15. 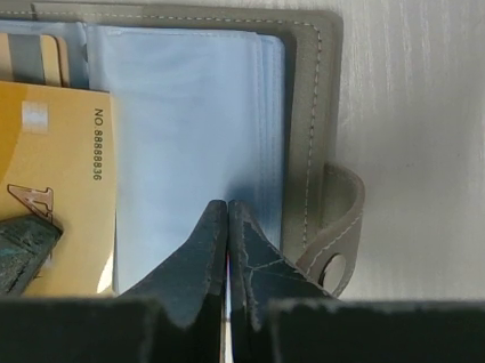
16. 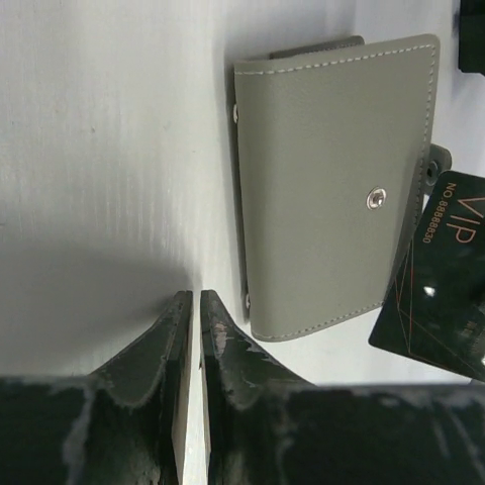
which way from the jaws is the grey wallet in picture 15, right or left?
right
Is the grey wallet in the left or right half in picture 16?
right
